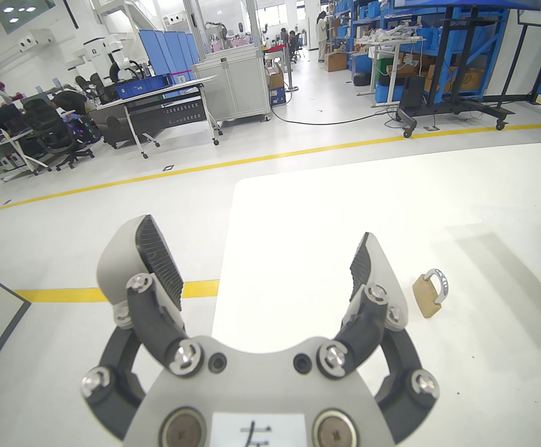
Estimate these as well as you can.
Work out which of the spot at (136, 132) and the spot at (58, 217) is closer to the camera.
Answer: The spot at (58, 217)
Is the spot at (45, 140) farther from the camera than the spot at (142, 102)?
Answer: Yes
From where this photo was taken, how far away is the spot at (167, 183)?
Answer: 2.12m
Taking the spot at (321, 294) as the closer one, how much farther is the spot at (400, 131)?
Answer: 1.78m
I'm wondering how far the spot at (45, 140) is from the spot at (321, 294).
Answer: 4.87m
